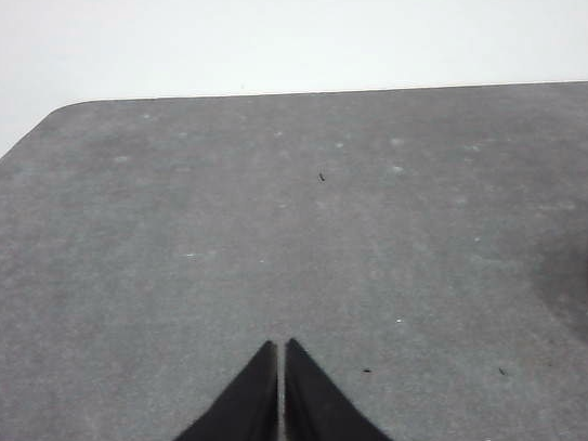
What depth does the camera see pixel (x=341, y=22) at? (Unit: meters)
0.67 meters.

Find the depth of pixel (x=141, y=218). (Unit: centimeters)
42 centimeters.

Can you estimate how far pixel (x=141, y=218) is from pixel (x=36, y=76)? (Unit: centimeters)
40 centimeters.

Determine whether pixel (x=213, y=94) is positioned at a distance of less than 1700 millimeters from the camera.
Yes.

